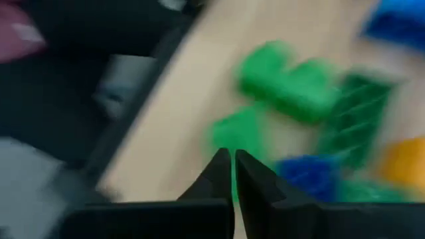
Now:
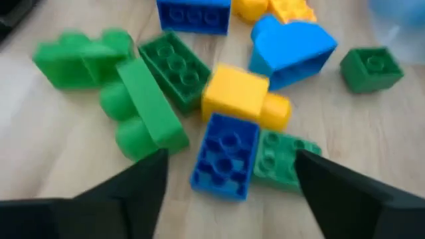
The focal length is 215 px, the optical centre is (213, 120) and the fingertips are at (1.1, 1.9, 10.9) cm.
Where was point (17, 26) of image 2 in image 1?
[205, 5]
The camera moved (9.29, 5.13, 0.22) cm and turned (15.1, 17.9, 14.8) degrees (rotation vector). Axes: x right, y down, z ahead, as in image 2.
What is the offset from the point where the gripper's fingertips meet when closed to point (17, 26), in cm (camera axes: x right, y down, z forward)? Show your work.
Match in image 1: (205, 5)
Lens distortion: small
Corrected for the turn = (205, 5) rotated by (-15.1, -17.9, -14.8) degrees = (117, 78)
Parallax in x = 117 − 17 = 100 px
Pixels from centre = 117 − 213 = -96 px
Depth = (focal length × move right − pixels from centre × move ahead) / parallax = (215 × 9.29 − (-96) × 0.22) / 100 = (1997.35 − (-21.12)) / 100 = 2018.47 / 100 = 20.2 cm
Right of the camera ≈ -18.6 cm
Down from the camera ≈ -9.0 cm
Offset = (right, down, depth) − fingertips = (-18.6, -9.0, 20.2) − (1.1, 1.9, 10.9) = (-19.7, -10.9, 9.3) cm
Is that point where the fingertips would close? no
